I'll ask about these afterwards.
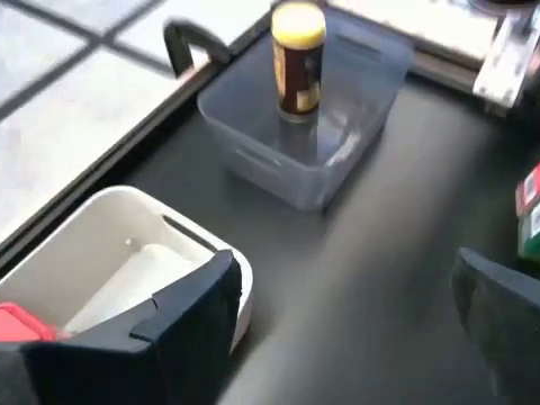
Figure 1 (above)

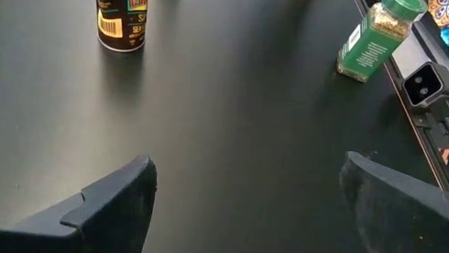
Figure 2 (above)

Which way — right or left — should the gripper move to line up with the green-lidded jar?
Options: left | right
right
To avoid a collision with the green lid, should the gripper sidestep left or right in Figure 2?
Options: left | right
left
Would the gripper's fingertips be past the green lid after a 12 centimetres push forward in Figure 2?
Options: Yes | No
No
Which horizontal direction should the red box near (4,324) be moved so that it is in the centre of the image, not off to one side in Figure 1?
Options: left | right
right
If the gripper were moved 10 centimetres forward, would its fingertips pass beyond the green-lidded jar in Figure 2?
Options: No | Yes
No
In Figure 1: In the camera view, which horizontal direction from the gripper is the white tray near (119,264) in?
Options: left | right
left
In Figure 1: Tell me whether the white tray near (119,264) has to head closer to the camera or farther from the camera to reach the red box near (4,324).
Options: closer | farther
closer
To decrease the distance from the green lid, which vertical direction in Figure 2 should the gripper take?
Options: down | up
up
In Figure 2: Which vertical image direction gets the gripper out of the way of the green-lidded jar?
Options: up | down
down
